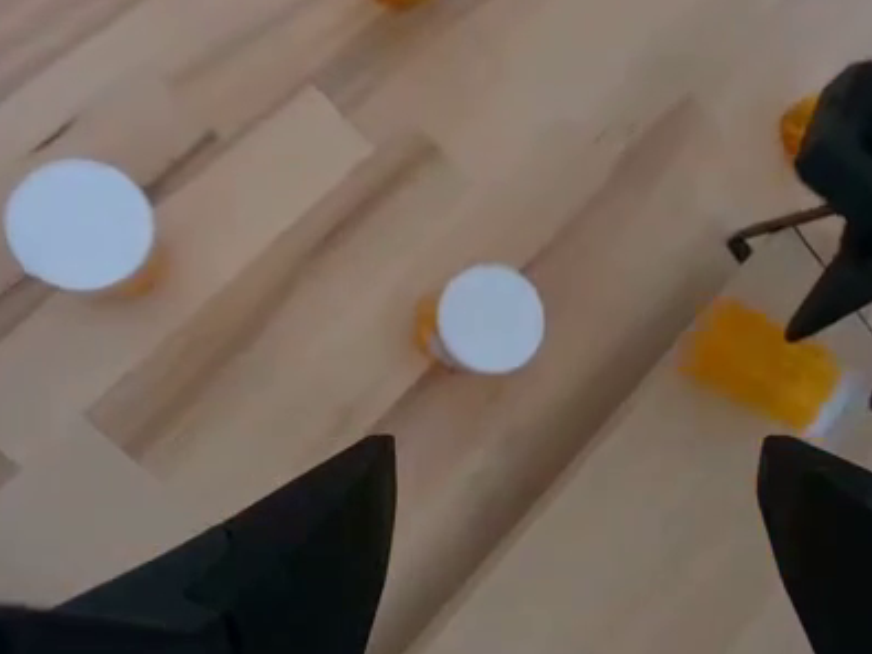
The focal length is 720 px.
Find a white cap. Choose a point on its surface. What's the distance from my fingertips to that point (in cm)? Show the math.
Where the fingertips would meet: pixel (590, 472), depth ≈ 11.0 cm
White cap: pixel (80, 222), depth ≈ 24.4 cm
Ahead = object depth - fingertip depth = 24.4 - 11.0 = 13.4 cm
Right of the fingertips ≈ -16.3 cm
Down from the fingertips ≈ -6.2 cm
Total distance = sqrt(ahead^2 + right^2 + down^2) = sqrt(13.4^2 + (-16.3)^2 + (-6.2)^2) = 22.0 cm
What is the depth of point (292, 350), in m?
0.332
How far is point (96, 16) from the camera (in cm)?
30.7
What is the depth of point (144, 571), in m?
0.063
